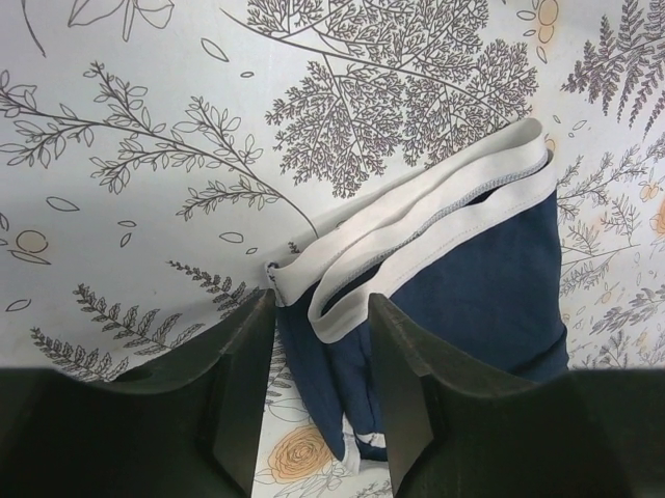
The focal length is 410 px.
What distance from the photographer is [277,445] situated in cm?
19.8

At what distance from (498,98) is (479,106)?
0.010 metres

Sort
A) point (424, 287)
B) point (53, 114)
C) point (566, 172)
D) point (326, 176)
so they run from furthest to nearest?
point (566, 172), point (424, 287), point (326, 176), point (53, 114)

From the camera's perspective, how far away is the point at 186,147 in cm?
12.4

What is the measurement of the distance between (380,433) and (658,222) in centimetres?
23.4

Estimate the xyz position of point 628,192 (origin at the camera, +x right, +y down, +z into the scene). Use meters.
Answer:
(0.180, -0.036, 0.239)

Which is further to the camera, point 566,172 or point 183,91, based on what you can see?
point 566,172

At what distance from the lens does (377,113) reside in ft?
0.483

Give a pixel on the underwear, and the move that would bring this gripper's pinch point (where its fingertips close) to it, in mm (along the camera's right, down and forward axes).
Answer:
(488,280), offset (81, -4, 49)

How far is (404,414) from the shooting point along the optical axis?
85 millimetres

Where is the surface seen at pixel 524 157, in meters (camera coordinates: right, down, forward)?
(0.085, -0.041, 0.172)

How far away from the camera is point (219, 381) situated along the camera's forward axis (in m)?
0.076

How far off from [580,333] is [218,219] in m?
0.273

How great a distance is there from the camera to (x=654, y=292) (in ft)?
1.024

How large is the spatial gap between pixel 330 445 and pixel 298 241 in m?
0.102

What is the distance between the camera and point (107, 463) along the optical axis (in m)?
0.043

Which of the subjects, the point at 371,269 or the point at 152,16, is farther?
the point at 371,269

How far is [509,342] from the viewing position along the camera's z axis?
0.223 metres
